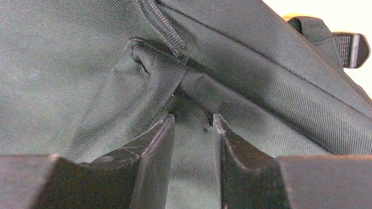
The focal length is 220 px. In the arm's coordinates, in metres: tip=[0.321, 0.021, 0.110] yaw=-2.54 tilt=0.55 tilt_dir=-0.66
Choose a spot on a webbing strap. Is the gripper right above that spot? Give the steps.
Webbing strap: at (154, 12)
Where the gripper would land: (194, 117)
Error right in the image ≈ -0.017 m
Error up in the image ≈ 0.069 m
Image right, in the arm's axes = (cos(yaw), sin(yaw)) = (cos(-2.54), sin(-2.54)) = (-0.824, -0.566)
Image up, in the arm's axes = (-sin(yaw), cos(yaw)) = (0.566, -0.824)
Move = error right × image right + error up × image up = -0.017 × (-0.824, -0.566) + 0.069 × (0.566, -0.824) = (0.053, -0.047) m
Target = tip + move = (0.321, 0.021) + (0.053, -0.047) = (0.374, -0.026) m
Distance to move = √(0.053² + (-0.047)²) = 0.071 m
Lined up (within 0.02 m)? 0.071 ≥ 0.02, so no
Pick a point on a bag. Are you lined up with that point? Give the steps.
Bag: at (65, 71)
Where the gripper would land: (194, 117)
Error right in the image ≈ -0.094 m
Error up in the image ≈ 0.029 m
Image right, in the arm's axes = (cos(yaw), sin(yaw)) = (cos(-2.54), sin(-2.54)) = (-0.824, -0.566)
Image up, in the arm's axes = (-sin(yaw), cos(yaw)) = (0.566, -0.824)
Move = error right × image right + error up × image up = -0.094 × (-0.824, -0.566) + 0.029 × (0.566, -0.824) = (0.094, 0.029) m
Target = tip + move = (0.321, 0.021) + (0.094, 0.029) = (0.415, 0.050) m
Distance to move = √(0.094² + 0.029²) = 0.098 m
Lined up (within 0.02 m)? 0.098 ≥ 0.02, so no
